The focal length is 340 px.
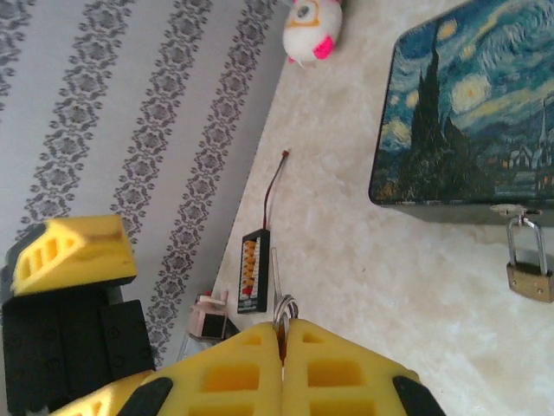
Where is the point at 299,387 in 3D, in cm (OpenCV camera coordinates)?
(0.4, 3.2, 6.1)

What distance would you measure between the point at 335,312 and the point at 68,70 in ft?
1.982

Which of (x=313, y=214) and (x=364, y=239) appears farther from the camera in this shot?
(x=313, y=214)

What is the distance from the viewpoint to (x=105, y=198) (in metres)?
0.664

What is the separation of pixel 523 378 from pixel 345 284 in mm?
205

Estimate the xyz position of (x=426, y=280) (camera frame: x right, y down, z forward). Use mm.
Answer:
(153, 71, 348)

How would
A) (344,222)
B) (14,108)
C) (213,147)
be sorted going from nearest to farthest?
(344,222) → (14,108) → (213,147)

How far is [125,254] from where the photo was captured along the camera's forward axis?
0.165 meters

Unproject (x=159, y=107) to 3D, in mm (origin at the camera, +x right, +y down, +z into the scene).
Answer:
(-237, -209, 684)

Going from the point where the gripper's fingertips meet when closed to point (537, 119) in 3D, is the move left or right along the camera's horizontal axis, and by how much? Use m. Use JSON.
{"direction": "right", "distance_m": 0.170}

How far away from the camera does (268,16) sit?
0.762 metres

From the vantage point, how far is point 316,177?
0.541 metres

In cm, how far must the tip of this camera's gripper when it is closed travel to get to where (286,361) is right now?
2.4

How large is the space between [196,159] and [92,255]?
61.1cm

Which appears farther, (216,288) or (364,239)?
(216,288)

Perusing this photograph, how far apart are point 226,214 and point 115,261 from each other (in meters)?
0.634

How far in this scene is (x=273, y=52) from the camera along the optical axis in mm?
784

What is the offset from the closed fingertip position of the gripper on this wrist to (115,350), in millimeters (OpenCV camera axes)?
(-92, 43, 97)

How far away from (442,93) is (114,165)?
59.3 centimetres

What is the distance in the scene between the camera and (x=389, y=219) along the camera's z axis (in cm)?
40.5

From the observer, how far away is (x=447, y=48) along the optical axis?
29.2 cm

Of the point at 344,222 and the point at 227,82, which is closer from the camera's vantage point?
the point at 344,222

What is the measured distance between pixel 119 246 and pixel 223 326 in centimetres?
53.3

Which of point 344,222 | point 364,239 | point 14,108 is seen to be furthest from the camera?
point 14,108

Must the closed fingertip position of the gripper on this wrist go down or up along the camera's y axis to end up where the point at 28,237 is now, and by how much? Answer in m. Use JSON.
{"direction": "up", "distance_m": 0.023}

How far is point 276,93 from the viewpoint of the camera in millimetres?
727

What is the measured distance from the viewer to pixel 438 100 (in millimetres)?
287
